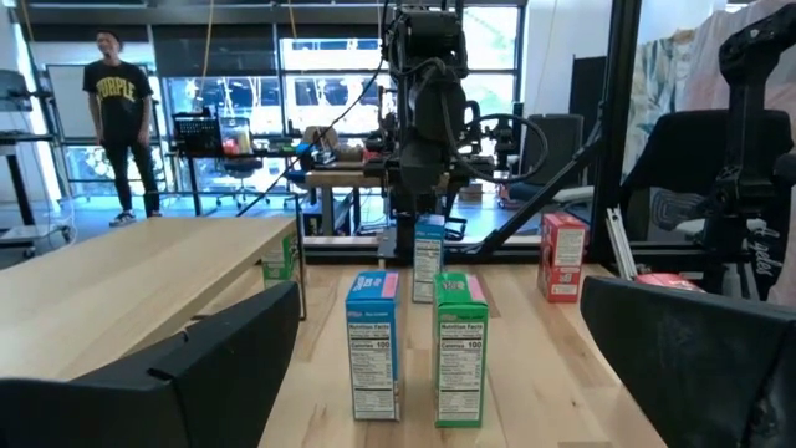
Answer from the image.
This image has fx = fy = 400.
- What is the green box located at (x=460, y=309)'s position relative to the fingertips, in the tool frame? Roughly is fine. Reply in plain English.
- About 2 in right, 5 in down and 8 in forward.
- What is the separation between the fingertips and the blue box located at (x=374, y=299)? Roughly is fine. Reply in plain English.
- It's 10 in.
